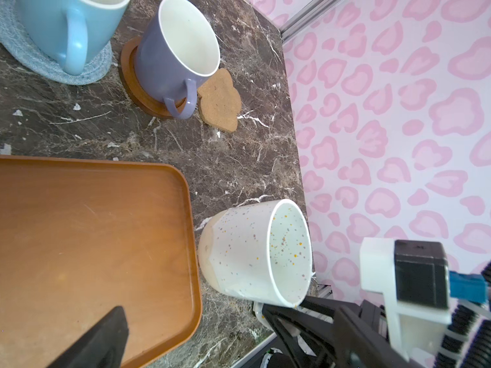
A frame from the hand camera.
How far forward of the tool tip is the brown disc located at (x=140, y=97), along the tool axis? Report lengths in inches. Around 10.2 inches forward.
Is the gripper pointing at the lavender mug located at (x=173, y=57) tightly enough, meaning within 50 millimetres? no
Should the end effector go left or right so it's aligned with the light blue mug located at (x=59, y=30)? The light blue mug located at (x=59, y=30)? left.
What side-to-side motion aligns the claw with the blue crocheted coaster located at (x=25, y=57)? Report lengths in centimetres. 20.0 centimetres to the left, approximately.
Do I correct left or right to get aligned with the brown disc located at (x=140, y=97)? The answer is left.
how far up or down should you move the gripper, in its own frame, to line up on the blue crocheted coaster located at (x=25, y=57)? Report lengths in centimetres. It's 10.5 centimetres up in the gripper's frame.
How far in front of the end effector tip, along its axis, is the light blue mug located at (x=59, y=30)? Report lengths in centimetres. It's 16.9 centimetres.
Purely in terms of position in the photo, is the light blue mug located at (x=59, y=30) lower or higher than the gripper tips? In the photo, the light blue mug located at (x=59, y=30) appears higher than the gripper tips.
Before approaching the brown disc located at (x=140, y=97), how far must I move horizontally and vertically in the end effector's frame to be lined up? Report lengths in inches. To center the brown disc located at (x=140, y=97) on the tool axis, the gripper moves 4.5 inches to the left and 2.5 inches up.
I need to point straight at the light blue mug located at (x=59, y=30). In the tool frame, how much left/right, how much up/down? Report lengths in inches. Move 5.6 inches to the left and 4.8 inches up.
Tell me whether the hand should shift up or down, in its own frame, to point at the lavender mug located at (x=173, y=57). For pointing at the lavender mug located at (x=173, y=57), the required vertical shift in gripper coordinates is up.
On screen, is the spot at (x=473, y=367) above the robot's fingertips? No.
